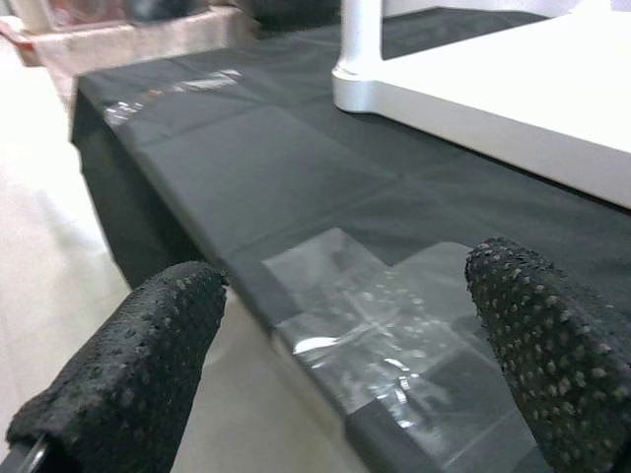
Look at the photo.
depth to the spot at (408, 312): 17 cm
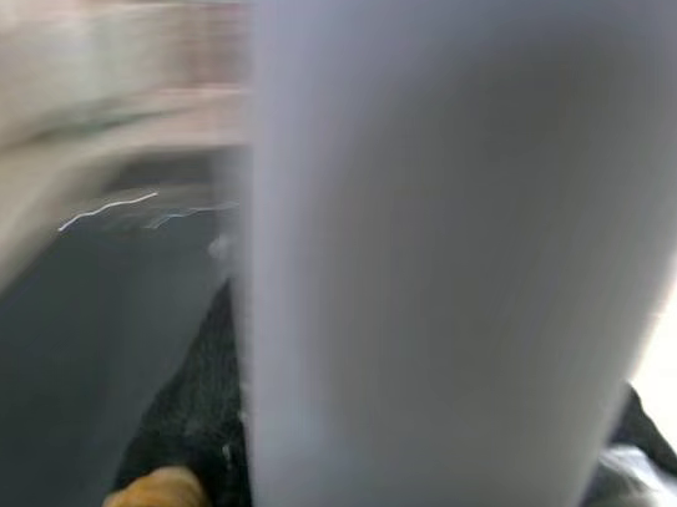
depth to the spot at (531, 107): 5 cm
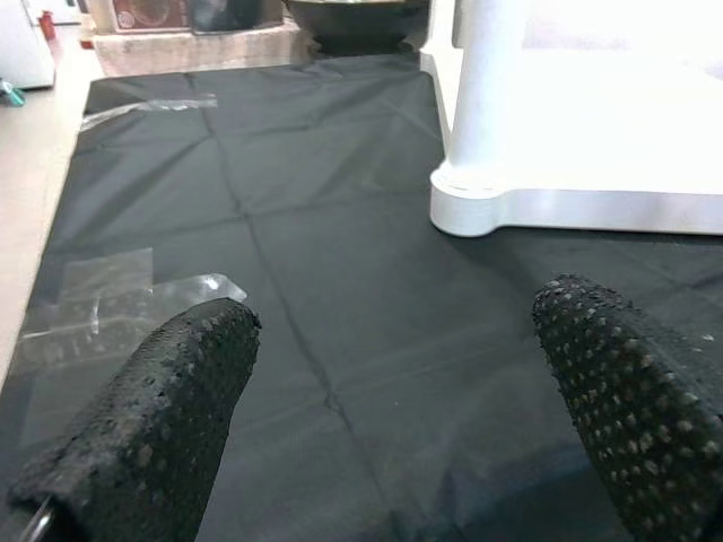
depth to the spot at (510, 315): 25 cm
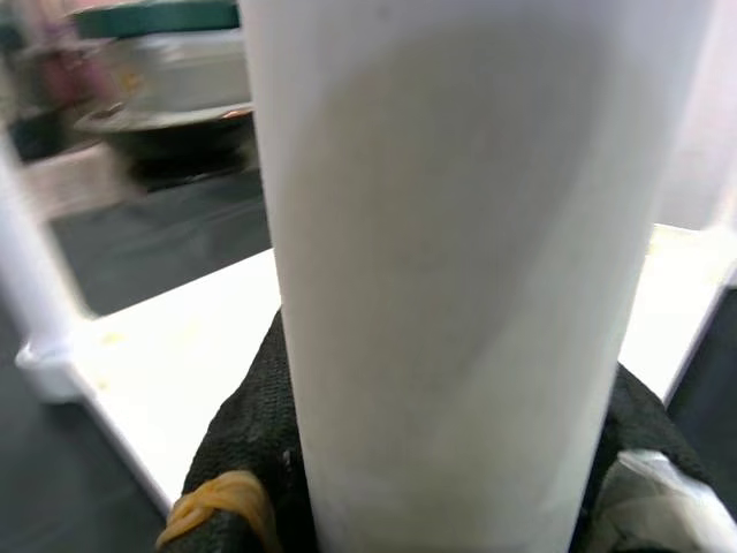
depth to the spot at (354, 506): 6 cm
